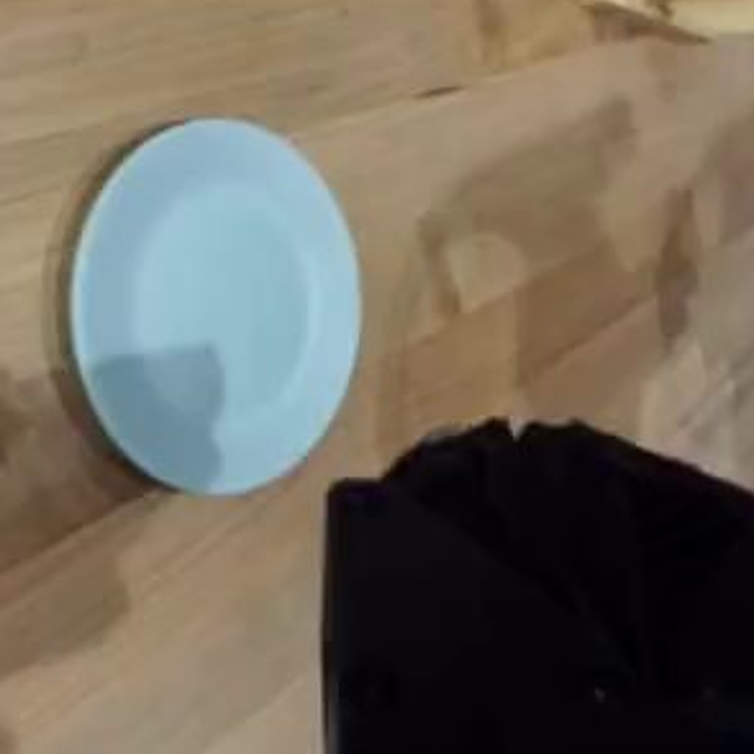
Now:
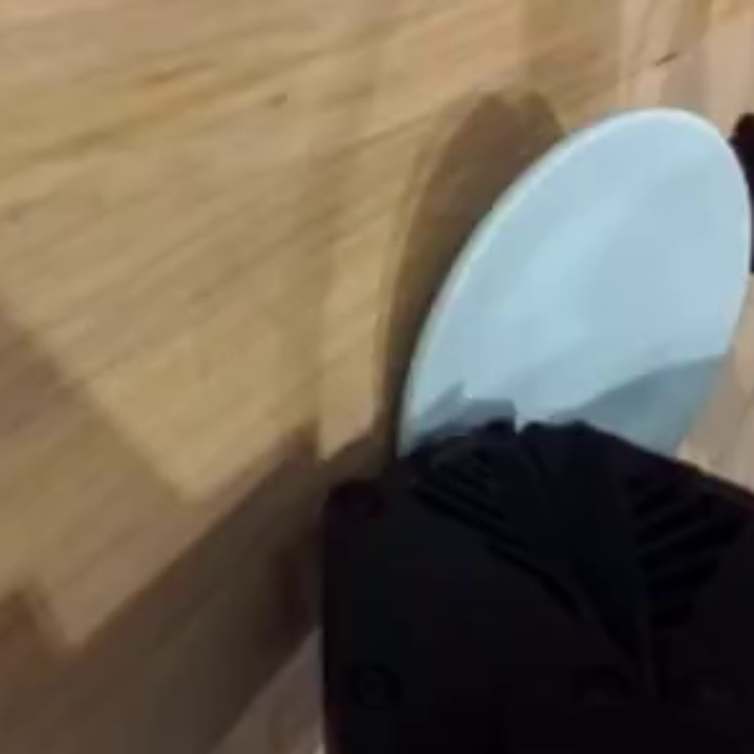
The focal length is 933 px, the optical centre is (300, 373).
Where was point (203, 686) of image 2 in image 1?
out of view
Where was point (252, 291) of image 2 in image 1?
out of view
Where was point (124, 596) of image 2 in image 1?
out of view
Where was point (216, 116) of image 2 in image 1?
out of view
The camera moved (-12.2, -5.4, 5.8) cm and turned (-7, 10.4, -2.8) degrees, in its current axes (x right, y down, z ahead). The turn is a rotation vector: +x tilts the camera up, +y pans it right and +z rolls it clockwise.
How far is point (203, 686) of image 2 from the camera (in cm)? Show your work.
Same point in image 1: out of view, so can't triangulate
Estimated depth ≈ 15.0 cm
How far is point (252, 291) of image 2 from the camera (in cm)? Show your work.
Same point in image 1: out of view, so can't triangulate
Estimated depth ≈ 14.2 cm
